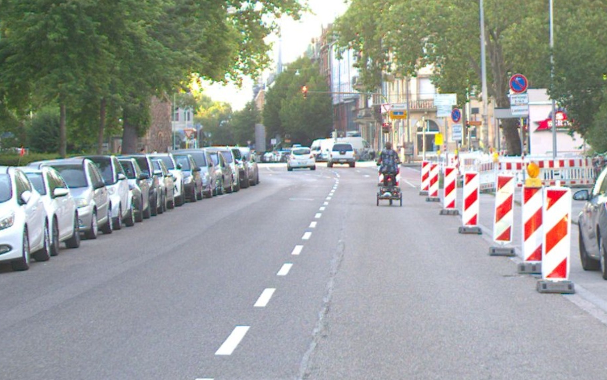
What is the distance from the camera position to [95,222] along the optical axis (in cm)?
3865

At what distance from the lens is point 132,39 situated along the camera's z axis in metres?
75.0

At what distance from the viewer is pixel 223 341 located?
60.6 ft

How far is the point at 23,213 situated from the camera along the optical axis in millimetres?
31362

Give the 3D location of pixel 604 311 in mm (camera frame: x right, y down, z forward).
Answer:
(2969, 1191, 22473)

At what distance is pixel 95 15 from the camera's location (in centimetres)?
7237

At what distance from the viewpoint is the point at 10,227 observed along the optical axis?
3116cm

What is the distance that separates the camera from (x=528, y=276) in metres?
28.5

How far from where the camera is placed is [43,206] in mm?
32304

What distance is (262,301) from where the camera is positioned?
2389cm

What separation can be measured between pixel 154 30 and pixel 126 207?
30.2 metres

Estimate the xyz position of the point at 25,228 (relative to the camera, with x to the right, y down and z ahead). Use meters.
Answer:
(-3.77, 0.51, 31.18)

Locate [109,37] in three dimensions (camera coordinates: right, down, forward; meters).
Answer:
(-6.14, -4.81, 72.60)

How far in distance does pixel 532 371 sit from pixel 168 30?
58691 mm
